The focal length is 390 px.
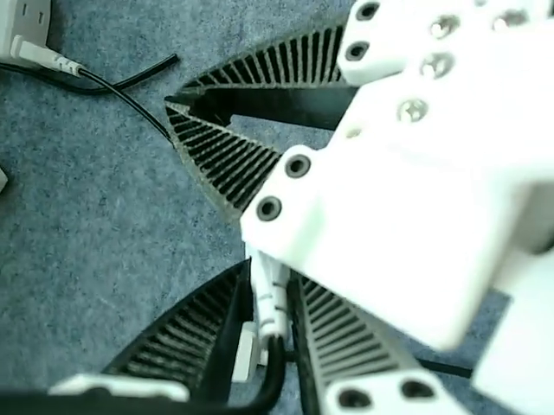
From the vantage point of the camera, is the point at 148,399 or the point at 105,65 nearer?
the point at 148,399

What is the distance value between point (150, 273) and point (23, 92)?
15.1cm

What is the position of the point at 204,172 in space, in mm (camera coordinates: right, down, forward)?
(-22, -11, 120)

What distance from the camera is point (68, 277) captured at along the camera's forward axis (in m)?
0.255

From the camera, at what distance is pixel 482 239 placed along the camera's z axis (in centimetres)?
6.9

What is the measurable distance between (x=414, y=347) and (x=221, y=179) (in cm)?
14.8

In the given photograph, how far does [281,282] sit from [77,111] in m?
0.203

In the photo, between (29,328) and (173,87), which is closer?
(173,87)

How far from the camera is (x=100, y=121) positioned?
9.73 inches

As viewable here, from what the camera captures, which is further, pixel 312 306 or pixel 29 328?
pixel 29 328

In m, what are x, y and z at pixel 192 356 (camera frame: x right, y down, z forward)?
(-0.019, 0.033, 0.087)

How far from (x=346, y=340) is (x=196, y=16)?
0.684ft

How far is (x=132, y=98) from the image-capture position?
24.1cm

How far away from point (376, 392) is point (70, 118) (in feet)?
0.829

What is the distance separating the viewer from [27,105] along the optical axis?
262 millimetres

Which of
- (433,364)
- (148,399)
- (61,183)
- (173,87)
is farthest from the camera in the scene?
(61,183)

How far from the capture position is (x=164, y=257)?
238 mm

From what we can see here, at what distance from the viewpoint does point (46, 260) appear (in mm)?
260

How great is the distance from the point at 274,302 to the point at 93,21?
0.744ft

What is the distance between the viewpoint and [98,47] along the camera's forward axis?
24.6 centimetres

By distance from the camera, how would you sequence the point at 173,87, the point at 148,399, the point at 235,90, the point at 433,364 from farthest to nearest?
the point at 173,87
the point at 433,364
the point at 235,90
the point at 148,399

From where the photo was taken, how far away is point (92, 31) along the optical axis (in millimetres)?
247

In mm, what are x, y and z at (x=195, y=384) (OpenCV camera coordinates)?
(-17, 36, 80)
